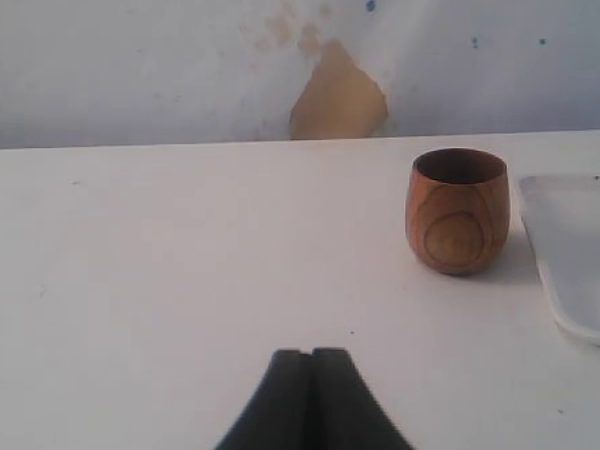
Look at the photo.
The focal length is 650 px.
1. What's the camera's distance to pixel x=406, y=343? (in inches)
~16.3in.
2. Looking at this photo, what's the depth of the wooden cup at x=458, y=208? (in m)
~0.452m.
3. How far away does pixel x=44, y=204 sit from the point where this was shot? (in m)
~0.617m.
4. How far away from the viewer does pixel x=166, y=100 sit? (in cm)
~74.6cm.
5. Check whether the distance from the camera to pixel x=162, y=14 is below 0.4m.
No.
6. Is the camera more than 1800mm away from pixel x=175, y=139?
No.
